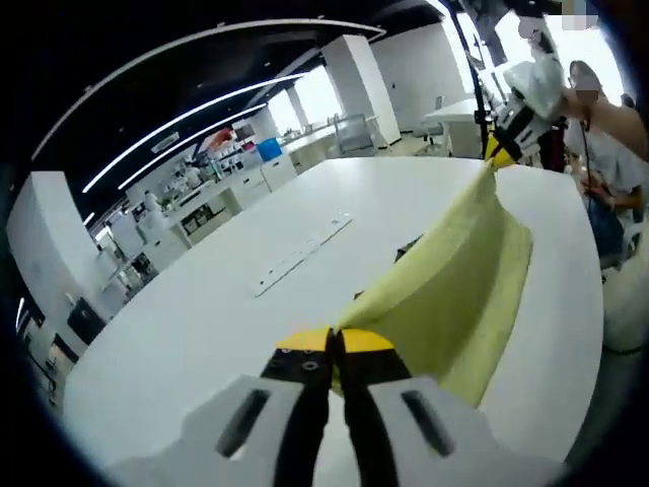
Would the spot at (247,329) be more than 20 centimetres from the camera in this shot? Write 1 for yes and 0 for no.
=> 1
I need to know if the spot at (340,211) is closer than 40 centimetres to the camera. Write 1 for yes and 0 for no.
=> 0
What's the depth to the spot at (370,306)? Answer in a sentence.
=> The z-distance from the camera to the spot at (370,306) is 12.6 centimetres.
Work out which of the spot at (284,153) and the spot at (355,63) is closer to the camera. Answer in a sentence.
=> Of the spot at (284,153) and the spot at (355,63), the shallower in depth is the spot at (284,153).
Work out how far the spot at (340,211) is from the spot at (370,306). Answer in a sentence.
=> In the real scene, the spot at (340,211) and the spot at (370,306) are separated by 46.6 centimetres, point to point.
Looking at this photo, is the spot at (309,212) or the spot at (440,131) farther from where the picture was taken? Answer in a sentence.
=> Comparing how far the spot at (309,212) and the spot at (440,131) are from the camera, the farther is the spot at (440,131).
